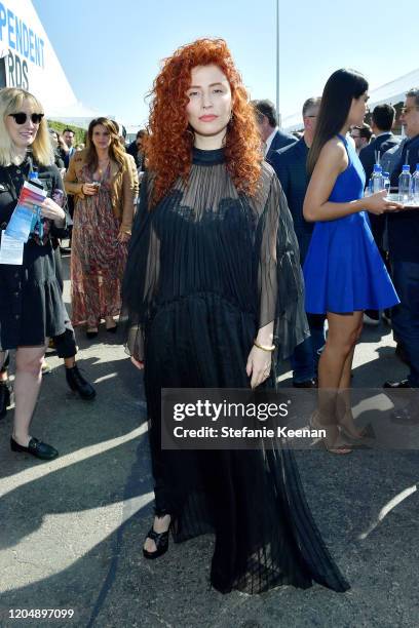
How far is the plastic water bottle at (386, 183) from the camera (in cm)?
410.0
